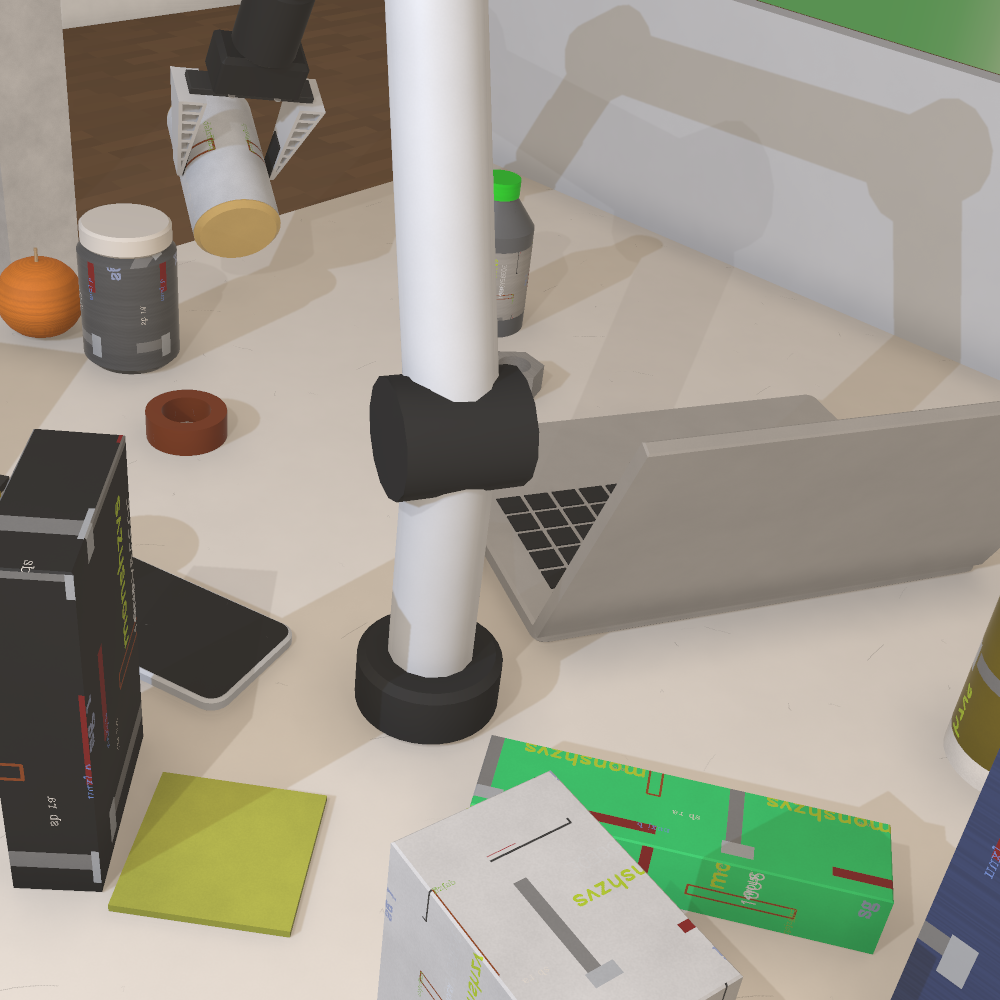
I need to know: is the box at (725, 845) nearer the camera than pixel (682, 190) is? (Y/N)
Y.
How far does pixel (587, 174) lie from the point of view of this shot? Say it as you would aloud.
One hundred thirty centimetres.
ok so the laptop at (740, 510) and pixel (875, 362), which one is further away from the camera in this shot
Pixel (875, 362).
So how far away from us is the tile at (221, 855) in this picture? Say it as you would aloud.
Sixty-two centimetres.
which is deeper pixel (676, 526) or pixel (241, 114)
Pixel (241, 114).
What's farther from the viewpoint: pixel (366, 503) or pixel (834, 828)?
Pixel (366, 503).
